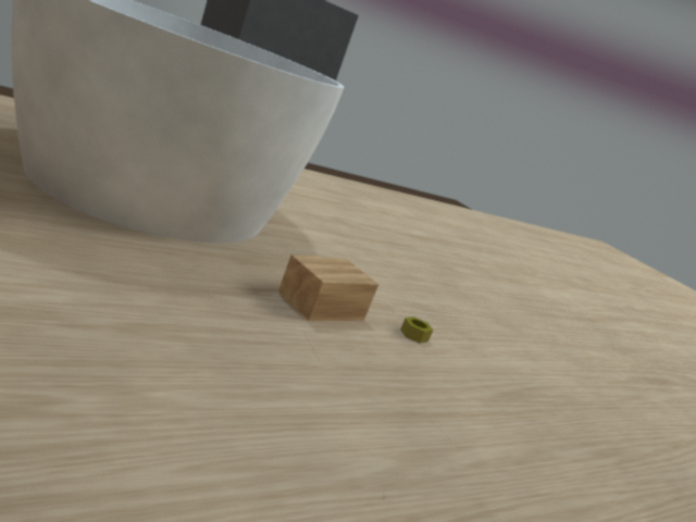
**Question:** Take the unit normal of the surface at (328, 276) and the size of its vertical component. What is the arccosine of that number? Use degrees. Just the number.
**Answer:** 1

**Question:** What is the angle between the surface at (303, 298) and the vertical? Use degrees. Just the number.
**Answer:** 0

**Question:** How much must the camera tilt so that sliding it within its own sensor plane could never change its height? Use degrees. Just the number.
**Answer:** 72

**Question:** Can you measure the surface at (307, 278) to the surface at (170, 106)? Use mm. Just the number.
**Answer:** 141

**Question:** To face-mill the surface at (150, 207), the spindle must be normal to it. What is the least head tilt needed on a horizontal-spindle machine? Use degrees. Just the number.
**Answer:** 16

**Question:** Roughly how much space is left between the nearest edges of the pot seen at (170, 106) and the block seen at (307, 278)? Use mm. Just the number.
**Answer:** 65

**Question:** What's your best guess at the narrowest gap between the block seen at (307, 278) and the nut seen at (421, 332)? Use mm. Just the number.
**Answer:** 29

